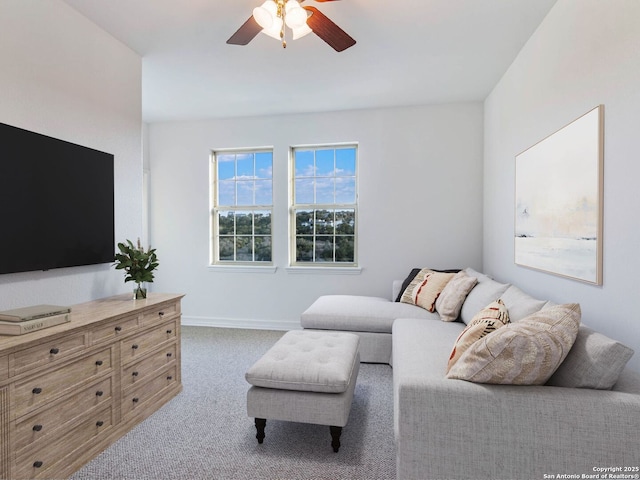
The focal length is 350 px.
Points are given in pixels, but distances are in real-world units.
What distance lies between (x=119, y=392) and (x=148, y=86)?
2937 millimetres

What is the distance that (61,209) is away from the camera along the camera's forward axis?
2.22 metres

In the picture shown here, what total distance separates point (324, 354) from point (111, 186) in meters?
2.02

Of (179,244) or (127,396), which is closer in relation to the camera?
(127,396)

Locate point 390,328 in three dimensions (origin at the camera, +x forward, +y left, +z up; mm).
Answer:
(3227, -651, -817)

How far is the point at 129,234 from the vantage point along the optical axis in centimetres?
289

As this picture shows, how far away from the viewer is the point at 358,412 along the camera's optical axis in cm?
237

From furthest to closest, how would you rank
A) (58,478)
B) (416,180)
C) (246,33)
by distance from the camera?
(416,180)
(246,33)
(58,478)

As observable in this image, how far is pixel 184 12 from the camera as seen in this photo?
93.0 inches

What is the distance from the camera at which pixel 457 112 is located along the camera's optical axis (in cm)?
408

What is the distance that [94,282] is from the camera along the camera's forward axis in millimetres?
2539

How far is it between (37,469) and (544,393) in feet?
7.33

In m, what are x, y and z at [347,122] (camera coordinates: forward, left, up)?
(4.33, -0.34, 1.46)

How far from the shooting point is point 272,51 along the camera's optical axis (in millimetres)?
2893

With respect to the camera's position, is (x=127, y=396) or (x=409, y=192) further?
(x=409, y=192)

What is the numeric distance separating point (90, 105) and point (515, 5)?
2.98 metres

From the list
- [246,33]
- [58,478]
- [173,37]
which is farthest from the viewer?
[173,37]

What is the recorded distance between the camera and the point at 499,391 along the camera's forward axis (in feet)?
4.42

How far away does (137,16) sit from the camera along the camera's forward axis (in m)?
2.42

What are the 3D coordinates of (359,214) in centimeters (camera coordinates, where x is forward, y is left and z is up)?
(434, -49, 32)

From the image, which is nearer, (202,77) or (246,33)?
(246,33)

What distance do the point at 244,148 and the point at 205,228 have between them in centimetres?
119

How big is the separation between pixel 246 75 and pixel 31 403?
9.68ft
